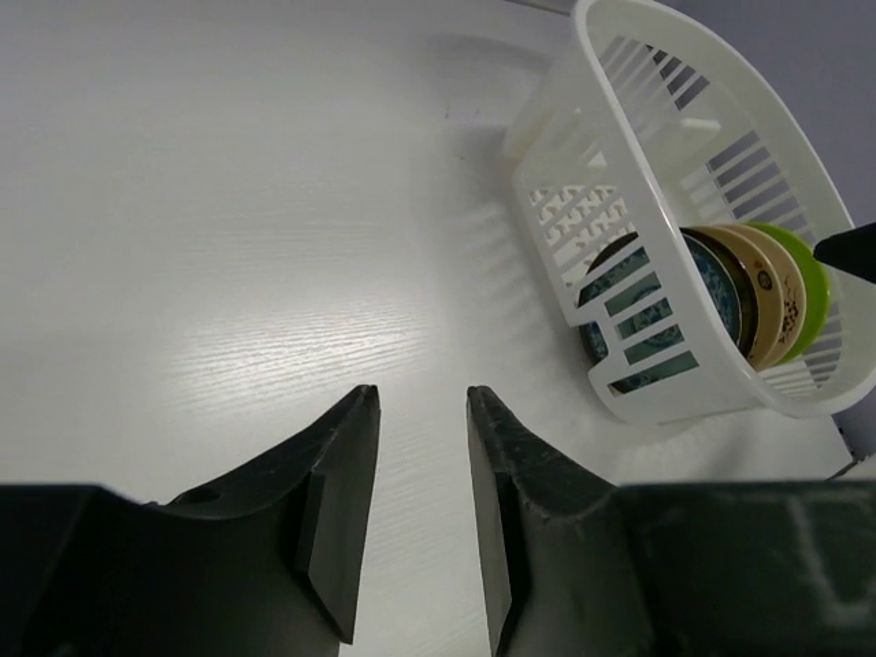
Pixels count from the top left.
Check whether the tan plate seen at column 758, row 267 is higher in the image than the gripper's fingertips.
Yes.
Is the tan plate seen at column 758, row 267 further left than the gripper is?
no
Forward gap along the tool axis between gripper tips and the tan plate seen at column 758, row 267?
Approx. 241 millimetres.
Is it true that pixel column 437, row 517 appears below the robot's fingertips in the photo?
Yes.
